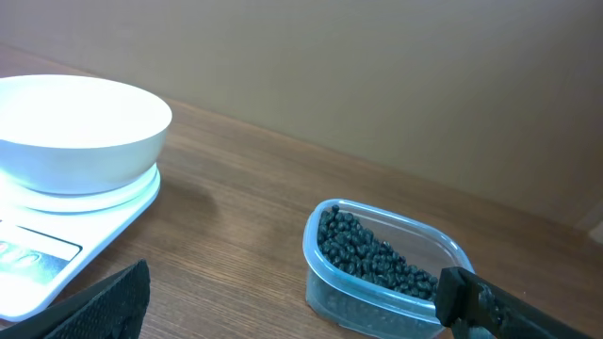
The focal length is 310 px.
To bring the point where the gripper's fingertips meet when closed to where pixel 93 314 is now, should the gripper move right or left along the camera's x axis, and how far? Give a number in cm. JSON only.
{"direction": "left", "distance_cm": 4.7}

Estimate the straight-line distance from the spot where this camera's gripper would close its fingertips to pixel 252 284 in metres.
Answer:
0.220

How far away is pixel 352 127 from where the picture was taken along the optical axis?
1.978ft

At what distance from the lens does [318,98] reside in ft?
1.929

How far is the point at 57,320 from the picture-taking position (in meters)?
0.061

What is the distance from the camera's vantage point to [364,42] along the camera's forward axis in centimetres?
53.3

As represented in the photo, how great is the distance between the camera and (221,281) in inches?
11.45

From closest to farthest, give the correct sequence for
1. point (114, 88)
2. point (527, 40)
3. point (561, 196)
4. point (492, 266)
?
point (114, 88)
point (492, 266)
point (527, 40)
point (561, 196)

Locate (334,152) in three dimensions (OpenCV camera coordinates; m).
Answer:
(0.074, -0.034, 0.619)

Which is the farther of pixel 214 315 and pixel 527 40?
pixel 527 40

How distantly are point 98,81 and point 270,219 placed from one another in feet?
0.862

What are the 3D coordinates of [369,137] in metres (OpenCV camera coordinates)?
(0.142, -0.063, 0.605)

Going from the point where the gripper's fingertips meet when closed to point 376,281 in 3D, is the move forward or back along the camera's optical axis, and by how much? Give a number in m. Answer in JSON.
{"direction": "forward", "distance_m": 0.176}

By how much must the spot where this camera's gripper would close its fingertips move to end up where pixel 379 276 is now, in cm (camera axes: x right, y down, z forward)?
(7.5, 6.4, 18.7)

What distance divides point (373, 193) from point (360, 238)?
227 mm

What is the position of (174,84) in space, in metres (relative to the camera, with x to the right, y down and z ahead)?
(-0.252, -0.173, 0.621)

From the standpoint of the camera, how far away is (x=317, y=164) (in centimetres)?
55.5

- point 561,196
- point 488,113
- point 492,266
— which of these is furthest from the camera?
point 561,196

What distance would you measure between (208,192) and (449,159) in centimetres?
46.5

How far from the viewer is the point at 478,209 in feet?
1.868

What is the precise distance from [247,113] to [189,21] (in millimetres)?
197

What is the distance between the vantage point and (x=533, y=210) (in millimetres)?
618

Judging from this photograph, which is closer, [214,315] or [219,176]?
[214,315]

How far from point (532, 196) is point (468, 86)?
27.2 cm

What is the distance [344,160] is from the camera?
596 mm

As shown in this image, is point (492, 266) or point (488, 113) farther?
point (488, 113)
